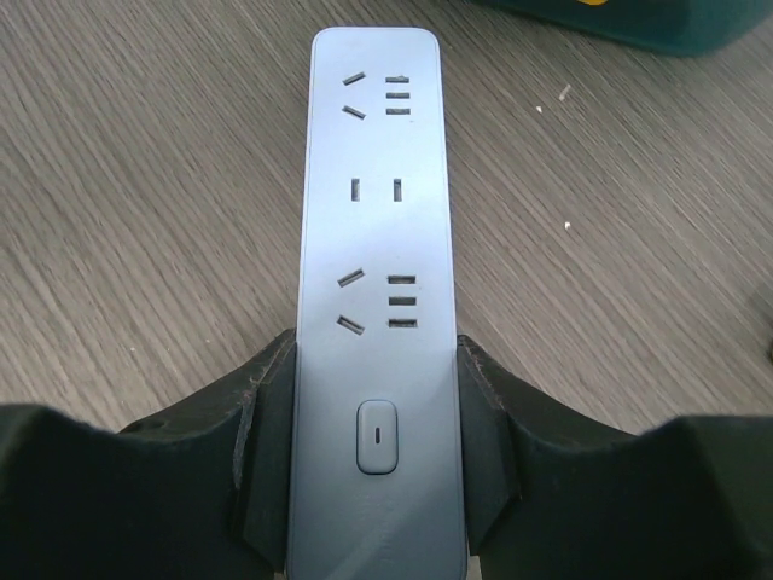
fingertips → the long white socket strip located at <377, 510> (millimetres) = 50
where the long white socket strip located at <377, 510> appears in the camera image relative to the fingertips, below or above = below
